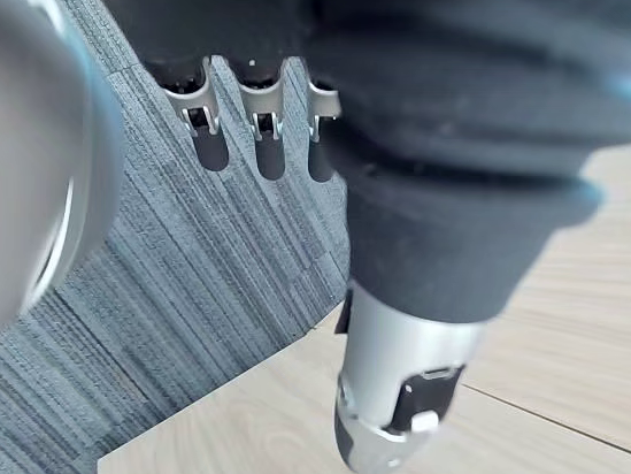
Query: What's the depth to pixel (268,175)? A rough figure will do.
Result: approx. 7 in
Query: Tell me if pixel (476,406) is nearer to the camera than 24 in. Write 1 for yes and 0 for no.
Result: 1
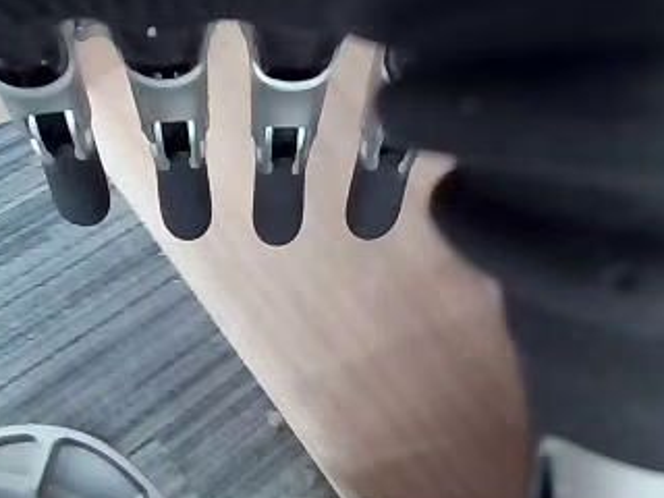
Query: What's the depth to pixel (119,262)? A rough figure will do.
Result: approx. 24 in
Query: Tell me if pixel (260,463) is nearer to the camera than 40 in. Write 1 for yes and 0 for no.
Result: 1
